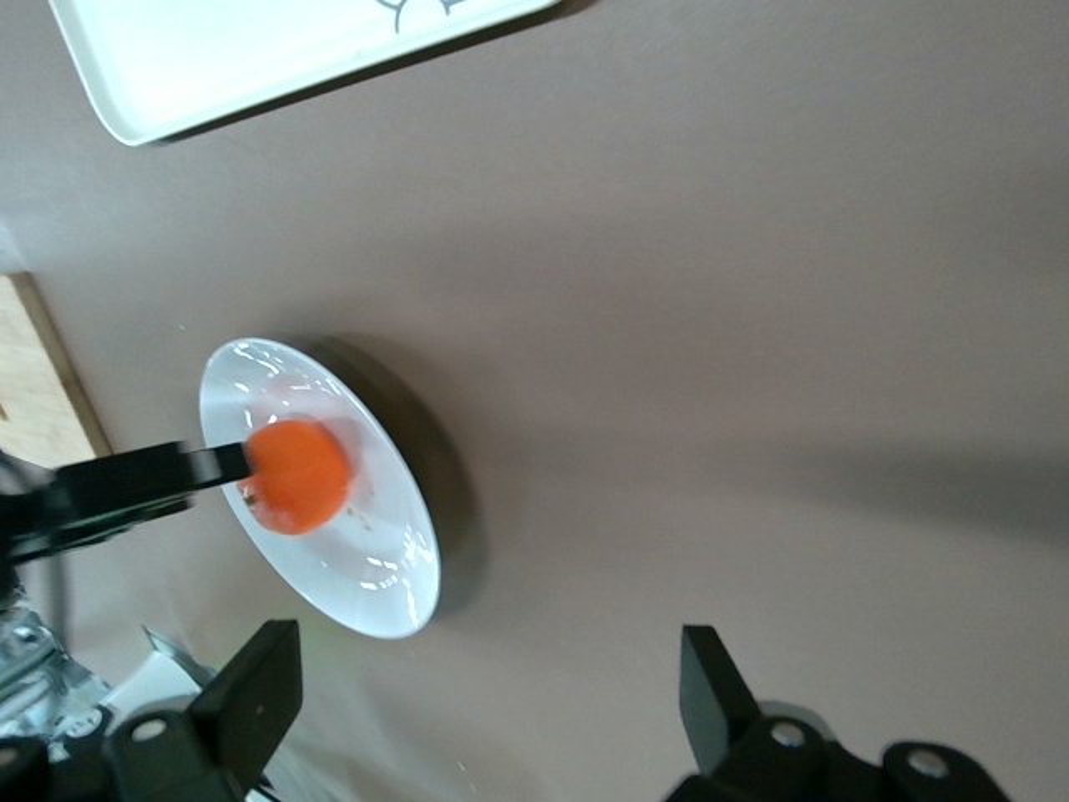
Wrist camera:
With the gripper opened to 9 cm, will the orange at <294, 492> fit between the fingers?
Yes.
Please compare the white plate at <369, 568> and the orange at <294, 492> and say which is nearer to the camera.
The orange.
